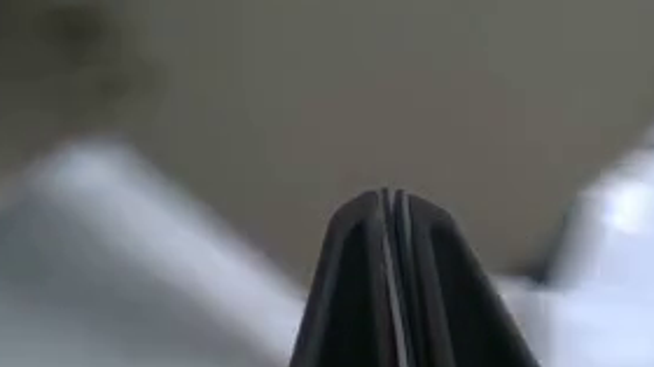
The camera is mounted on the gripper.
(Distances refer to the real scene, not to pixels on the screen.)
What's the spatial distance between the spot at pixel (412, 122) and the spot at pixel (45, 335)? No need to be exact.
That's roughly 43 centimetres.
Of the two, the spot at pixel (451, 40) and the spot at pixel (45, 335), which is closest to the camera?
The spot at pixel (451, 40).
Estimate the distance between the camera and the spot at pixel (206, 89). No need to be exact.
Depth: 65 centimetres.
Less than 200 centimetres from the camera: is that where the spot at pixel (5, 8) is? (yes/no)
yes
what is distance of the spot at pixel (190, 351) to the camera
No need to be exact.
It's about 81 centimetres away.
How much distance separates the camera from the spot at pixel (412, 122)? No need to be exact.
Estimated at 60 centimetres.
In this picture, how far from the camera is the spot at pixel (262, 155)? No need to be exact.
Roughly 69 centimetres from the viewpoint.
